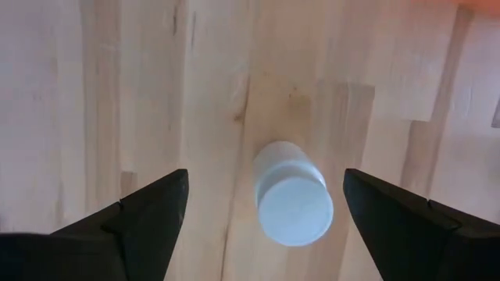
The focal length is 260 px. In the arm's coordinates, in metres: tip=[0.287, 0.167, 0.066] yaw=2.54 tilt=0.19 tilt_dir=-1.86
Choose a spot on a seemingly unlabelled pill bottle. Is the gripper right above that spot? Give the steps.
Seemingly unlabelled pill bottle: at (291, 193)
Where the gripper would land: (271, 171)
Gap right in the image ≈ 0.009 m
Gap up in the image ≈ -0.007 m
Image right, in the arm's axes = (cos(yaw), sin(yaw)) = (cos(2.54), sin(2.54)) = (-0.824, 0.566)
Image up, in the arm's axes = (-sin(yaw), cos(yaw)) = (-0.566, -0.824)
Move = gap right × image right + gap up × image up = 0.009 × (-0.824, 0.566) + (-0.007) × (-0.566, -0.824) = (-0.003, 0.011) m
New position = tip + move = (0.287, 0.167) + (-0.003, 0.011) = (0.284, 0.178) m
Length of the move = √((-0.003)² + 0.011²) = 0.011 m
Lined up (within 0.02 m)? 0.011 < 0.02, so yes
